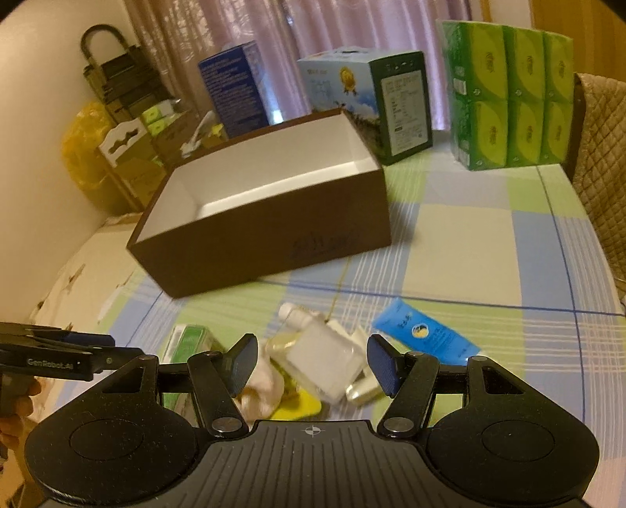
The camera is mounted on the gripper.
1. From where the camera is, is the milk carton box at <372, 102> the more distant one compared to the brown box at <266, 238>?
Yes.
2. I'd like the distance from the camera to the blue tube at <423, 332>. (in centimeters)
27.5 cm.
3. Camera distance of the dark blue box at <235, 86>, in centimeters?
44.5 cm.
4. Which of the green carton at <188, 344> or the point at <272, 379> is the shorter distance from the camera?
The point at <272, 379>.
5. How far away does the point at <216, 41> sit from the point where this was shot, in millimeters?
1179 mm.
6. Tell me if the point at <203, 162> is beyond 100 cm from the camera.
No.
